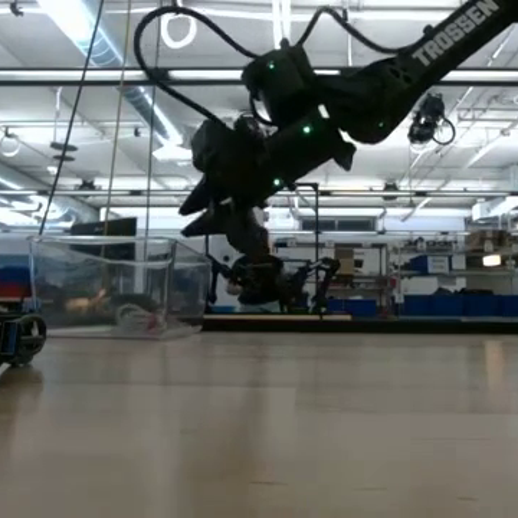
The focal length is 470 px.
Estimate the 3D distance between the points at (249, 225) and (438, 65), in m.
0.25
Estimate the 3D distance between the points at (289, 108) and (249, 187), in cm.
9.5
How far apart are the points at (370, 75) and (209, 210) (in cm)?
22.2
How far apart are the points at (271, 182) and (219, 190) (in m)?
0.09
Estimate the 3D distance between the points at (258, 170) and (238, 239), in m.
0.08
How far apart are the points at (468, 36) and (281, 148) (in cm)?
21.2
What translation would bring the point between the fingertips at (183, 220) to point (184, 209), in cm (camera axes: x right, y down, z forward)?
0.0, -1.5, 0.7
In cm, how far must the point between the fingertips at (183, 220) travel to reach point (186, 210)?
1.7
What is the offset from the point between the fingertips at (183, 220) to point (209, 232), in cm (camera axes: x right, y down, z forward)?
3.4, 1.5, -1.6
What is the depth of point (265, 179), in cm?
50.6
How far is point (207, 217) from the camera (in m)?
0.53
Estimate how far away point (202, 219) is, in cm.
53.4
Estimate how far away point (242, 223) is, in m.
0.48
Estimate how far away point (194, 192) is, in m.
0.56
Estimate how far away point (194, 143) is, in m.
0.48
